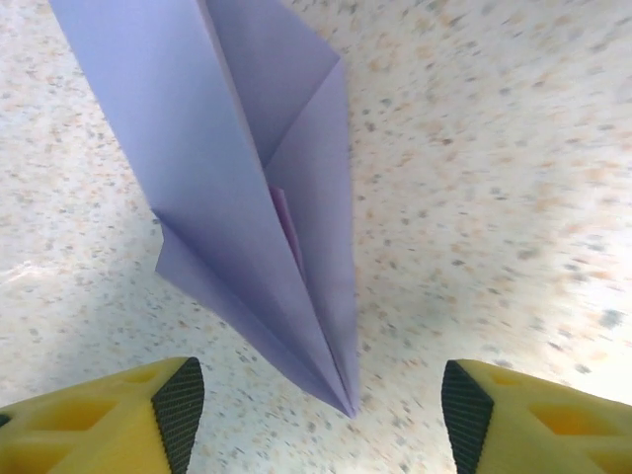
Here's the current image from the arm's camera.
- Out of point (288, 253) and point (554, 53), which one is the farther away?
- Point (288, 253)
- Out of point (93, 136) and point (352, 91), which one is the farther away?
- Point (93, 136)
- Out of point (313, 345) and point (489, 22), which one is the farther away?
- Point (313, 345)
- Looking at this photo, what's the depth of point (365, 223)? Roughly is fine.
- Around 6 inches
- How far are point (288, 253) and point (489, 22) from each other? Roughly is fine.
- Around 4 inches
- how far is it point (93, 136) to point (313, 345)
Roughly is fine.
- Around 6 inches
